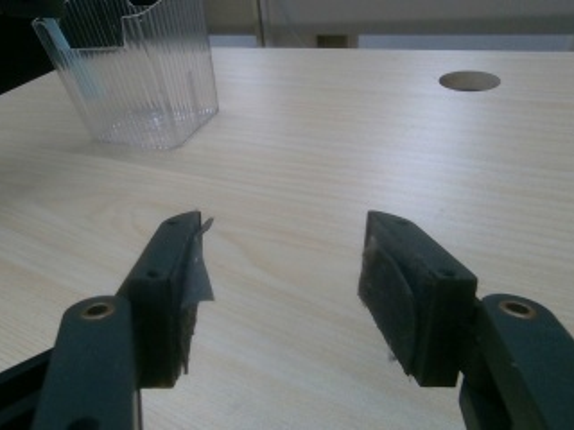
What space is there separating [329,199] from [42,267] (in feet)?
0.599

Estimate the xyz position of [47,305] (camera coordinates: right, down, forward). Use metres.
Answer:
(-0.131, 0.050, 0.200)

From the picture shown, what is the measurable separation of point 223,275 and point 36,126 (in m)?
0.312

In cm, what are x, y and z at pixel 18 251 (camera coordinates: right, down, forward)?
(-17.4, 2.4, 23.5)

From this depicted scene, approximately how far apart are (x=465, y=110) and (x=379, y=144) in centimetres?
8.6

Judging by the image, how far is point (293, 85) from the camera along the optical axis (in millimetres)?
402

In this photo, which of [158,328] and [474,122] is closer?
[158,328]

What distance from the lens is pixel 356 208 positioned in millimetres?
244

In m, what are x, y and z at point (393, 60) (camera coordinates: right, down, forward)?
(0.112, -0.165, 0.426)

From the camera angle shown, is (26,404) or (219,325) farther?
(219,325)

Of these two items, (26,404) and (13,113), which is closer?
(26,404)

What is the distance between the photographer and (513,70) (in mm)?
377

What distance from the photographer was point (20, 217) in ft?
0.862

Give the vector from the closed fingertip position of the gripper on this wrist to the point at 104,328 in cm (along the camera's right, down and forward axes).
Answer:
(-2.7, 1.0, -5.1)

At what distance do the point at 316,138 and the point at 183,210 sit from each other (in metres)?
0.123

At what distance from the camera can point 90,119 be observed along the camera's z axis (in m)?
0.328

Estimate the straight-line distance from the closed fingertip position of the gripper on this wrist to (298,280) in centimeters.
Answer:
9.5

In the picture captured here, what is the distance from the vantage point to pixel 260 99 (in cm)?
38.1

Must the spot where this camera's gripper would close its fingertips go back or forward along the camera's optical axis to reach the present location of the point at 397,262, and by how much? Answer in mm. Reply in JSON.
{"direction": "back", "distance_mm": 28}

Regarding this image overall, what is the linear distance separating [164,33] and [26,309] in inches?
8.08

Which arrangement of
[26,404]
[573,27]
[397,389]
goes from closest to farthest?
[26,404] < [397,389] < [573,27]

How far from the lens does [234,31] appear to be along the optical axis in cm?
172.3

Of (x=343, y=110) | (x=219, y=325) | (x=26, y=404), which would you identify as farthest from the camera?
(x=343, y=110)

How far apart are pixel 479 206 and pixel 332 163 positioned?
9.7cm

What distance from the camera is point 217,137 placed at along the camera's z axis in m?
0.329

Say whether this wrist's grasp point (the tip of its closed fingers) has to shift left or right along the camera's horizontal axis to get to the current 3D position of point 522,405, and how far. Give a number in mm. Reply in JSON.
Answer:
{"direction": "right", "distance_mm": 33}

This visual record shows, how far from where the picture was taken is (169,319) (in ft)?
0.235
